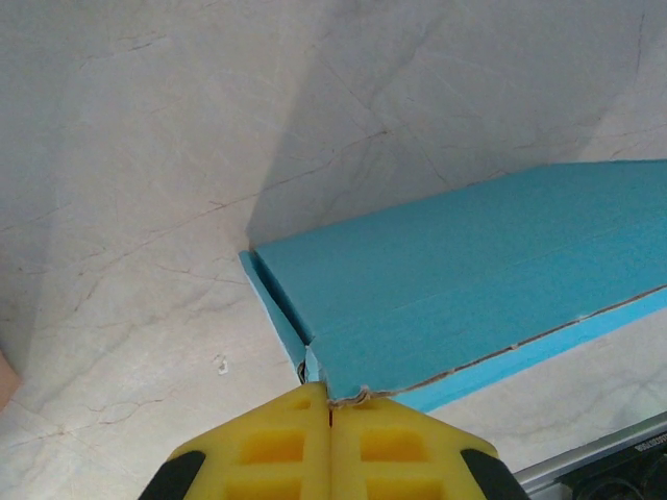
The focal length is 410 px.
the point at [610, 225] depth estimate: 127 millimetres
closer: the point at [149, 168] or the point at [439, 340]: the point at [439, 340]
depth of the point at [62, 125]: 181 millimetres
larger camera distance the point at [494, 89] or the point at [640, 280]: the point at [494, 89]
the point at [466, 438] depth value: 66 millimetres
